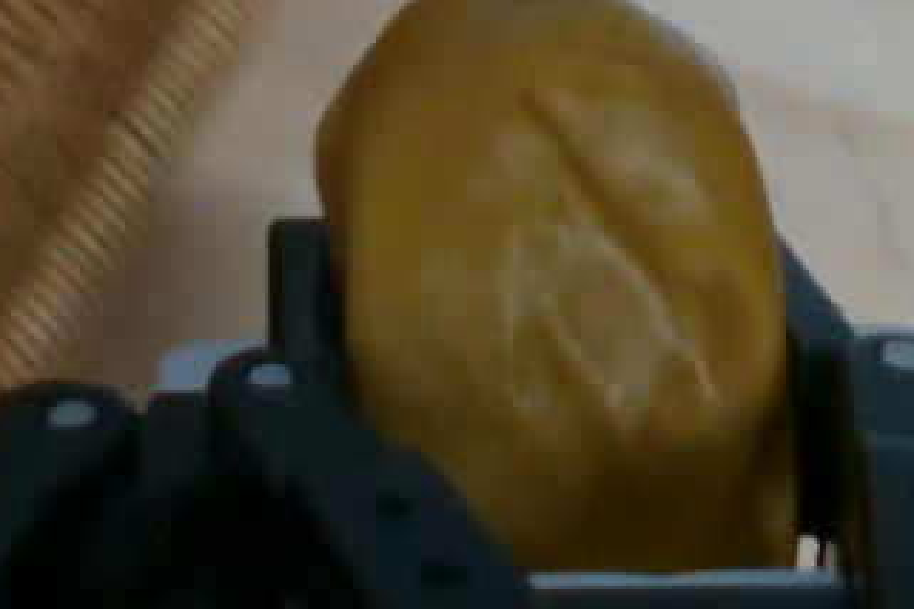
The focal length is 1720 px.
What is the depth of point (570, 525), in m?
0.15
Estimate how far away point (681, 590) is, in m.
0.12
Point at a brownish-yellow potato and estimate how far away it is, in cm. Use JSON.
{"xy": [562, 260], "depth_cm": 15.4}
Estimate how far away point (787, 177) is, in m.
0.34
